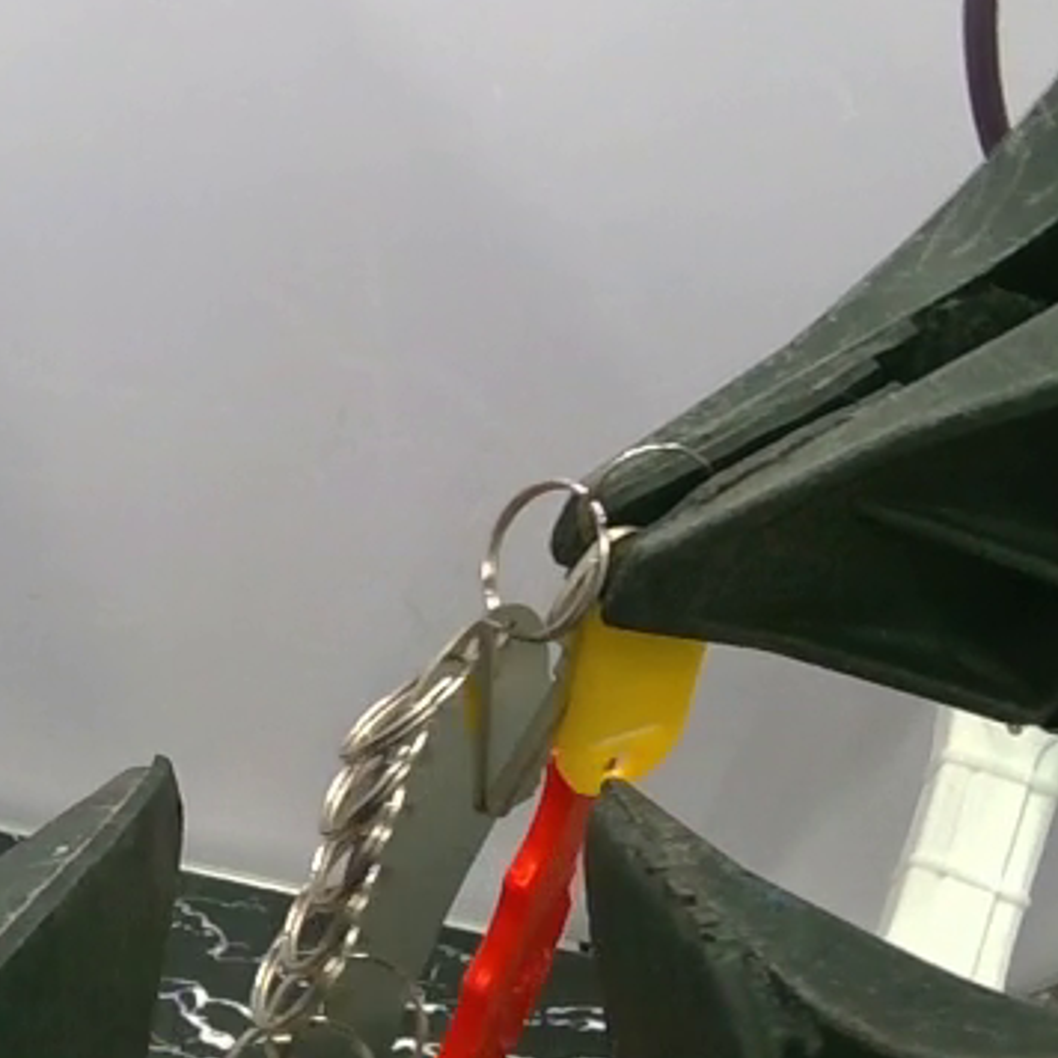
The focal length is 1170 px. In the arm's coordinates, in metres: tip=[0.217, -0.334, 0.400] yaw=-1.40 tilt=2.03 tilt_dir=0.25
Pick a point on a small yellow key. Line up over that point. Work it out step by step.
Small yellow key: at (631, 679)
Spot straight below the gripper: (355, 907)
Offset right in the picture ≈ 0.034 m
Offset up in the picture ≈ 0.022 m
Picture right, in the arm's axes = (cos(yaw), sin(yaw)) = (cos(-1.40), sin(-1.40)) = (0.170, -0.985)
Picture up, in the arm's axes = (-sin(yaw), cos(yaw)) = (0.985, 0.170)
Move = offset right × picture right + offset up × picture up = 0.034 × (0.170, -0.985) + 0.022 × (0.985, 0.170) = (0.027, -0.030) m
Goal = tip + move = (0.217, -0.334) + (0.027, -0.030) = (0.244, -0.364) m
Distance to move = √(0.027² + (-0.030)²) = 0.040 m
Already lined up (within 0.02 m)? 0.040 ≥ 0.02, so no
